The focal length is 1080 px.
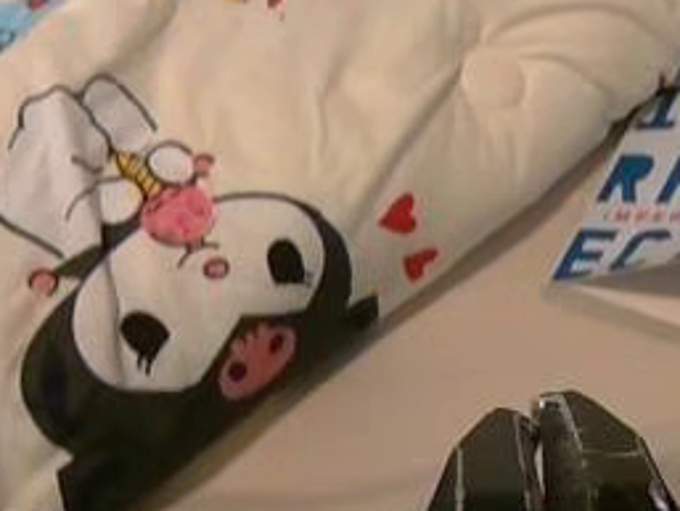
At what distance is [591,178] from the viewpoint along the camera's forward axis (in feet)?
1.927

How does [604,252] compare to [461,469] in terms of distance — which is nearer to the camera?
[461,469]

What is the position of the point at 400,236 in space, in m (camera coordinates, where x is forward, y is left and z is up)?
(0.506, -0.029, 0.008)

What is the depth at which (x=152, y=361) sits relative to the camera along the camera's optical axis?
461mm

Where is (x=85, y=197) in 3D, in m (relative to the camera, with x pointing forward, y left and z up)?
(0.467, 0.104, 0.023)

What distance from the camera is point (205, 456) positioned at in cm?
52.2

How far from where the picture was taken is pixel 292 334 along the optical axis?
1.593 feet

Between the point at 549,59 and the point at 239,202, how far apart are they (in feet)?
0.595

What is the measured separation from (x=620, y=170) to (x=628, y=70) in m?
0.055

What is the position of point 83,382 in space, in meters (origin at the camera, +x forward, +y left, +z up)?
(0.453, 0.103, -0.052)

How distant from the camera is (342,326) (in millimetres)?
507

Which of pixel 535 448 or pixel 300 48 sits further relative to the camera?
pixel 300 48

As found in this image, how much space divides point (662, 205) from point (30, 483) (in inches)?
12.89

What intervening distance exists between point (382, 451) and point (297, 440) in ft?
0.136

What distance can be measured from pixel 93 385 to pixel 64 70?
0.465 feet

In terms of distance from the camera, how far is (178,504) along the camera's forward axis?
0.511 m

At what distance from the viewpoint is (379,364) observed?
0.539m

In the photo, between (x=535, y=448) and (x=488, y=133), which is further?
(x=488, y=133)

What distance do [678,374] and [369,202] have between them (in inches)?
6.69

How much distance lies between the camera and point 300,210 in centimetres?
47.9

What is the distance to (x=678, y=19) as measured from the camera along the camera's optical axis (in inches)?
22.48
